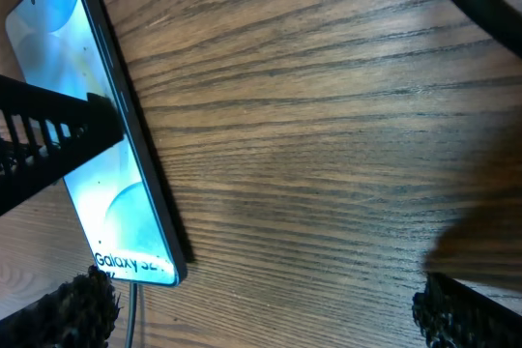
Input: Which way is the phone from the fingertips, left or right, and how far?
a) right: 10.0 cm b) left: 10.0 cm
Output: b) left: 10.0 cm
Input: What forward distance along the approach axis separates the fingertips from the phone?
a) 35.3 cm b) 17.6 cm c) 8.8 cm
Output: c) 8.8 cm
